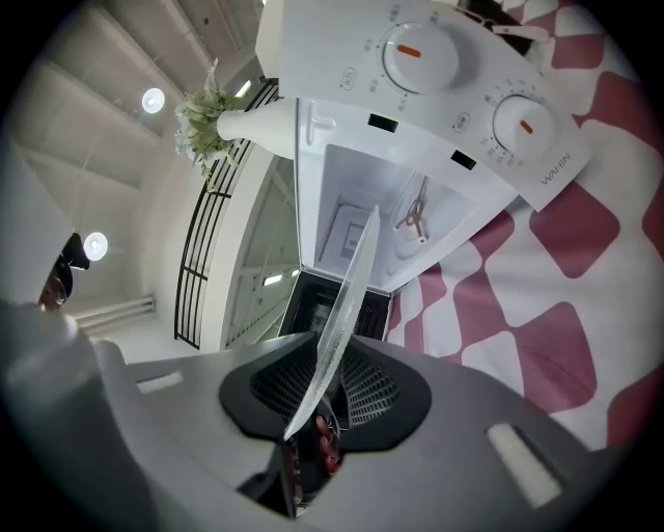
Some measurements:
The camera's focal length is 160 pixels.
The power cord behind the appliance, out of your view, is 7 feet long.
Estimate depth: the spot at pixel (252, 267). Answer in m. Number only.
3.07

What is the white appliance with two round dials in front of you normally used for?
It is a microwave oven, used for heating or cooking food.

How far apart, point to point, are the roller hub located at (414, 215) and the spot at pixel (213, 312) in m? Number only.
3.27

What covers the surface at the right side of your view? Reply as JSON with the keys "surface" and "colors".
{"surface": "checkered cloth", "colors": ["dark red", "white"]}

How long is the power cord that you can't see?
7 feet

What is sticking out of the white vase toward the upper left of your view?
White flowers with green leaves

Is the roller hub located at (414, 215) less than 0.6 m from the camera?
yes

